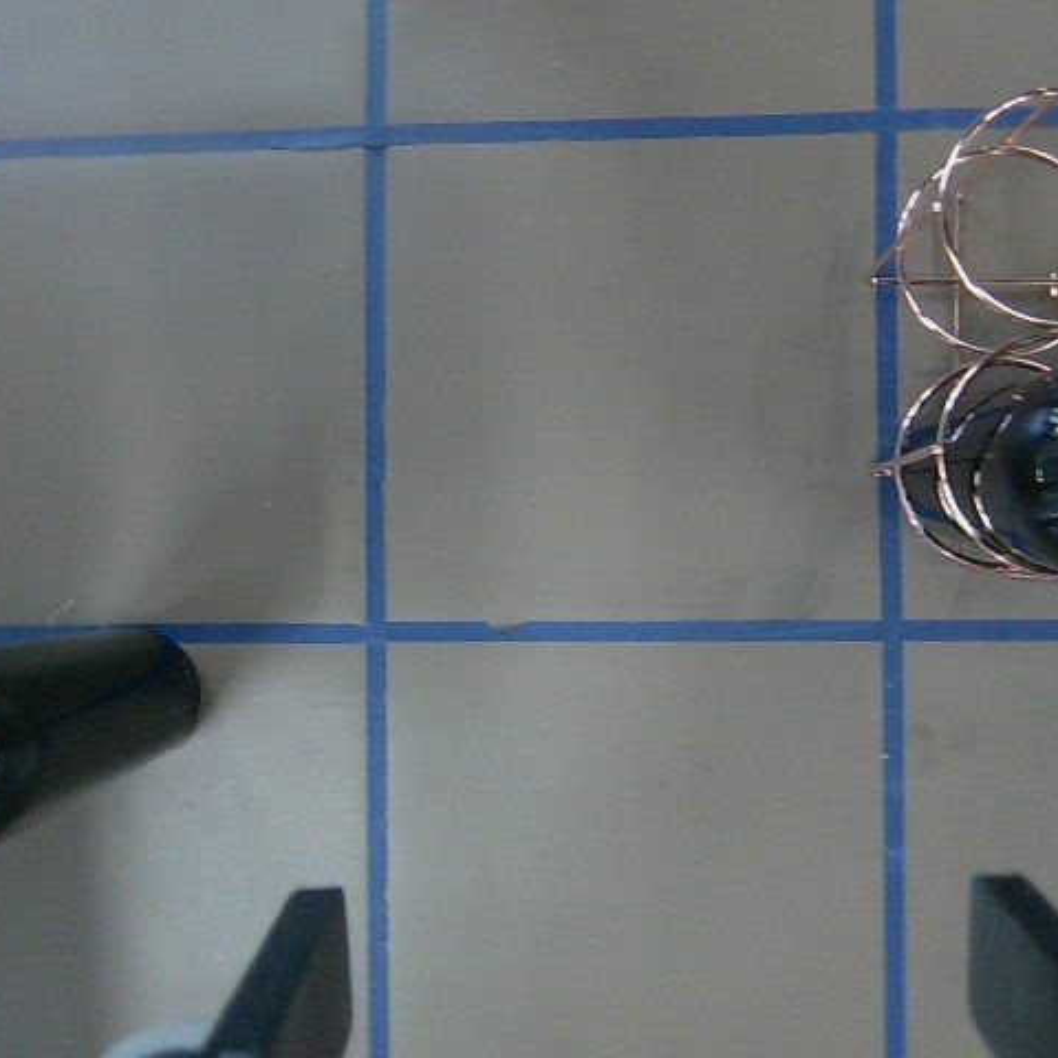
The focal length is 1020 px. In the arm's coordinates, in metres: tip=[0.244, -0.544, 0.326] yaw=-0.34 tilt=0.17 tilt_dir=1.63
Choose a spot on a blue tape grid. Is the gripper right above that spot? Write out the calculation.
Blue tape grid: at (887, 120)
Spot straight below the gripper: (651, 695)
Gap right in the image: about 0.118 m
Gap up in the image: about 0.268 m
Image right, in the arm's axes = (cos(yaw), sin(yaw)) = (cos(-0.34), sin(-0.34)) = (0.943, -0.333)
Image up, in the arm's axes = (-sin(yaw), cos(yaw)) = (0.333, 0.943)
Move = gap right * image right + gap up * image up = 0.118 * (0.943, -0.333) + 0.268 * (0.333, 0.943) = (0.201, 0.213) m
Goal = tip + move = (0.244, -0.544) + (0.201, 0.213) = (0.445, -0.331) m
Length of the move = sqrt(0.201^2 + 0.213^2) = 0.293 m
Lined up (within 0.02 m)? 0.293 >= 0.02, so no
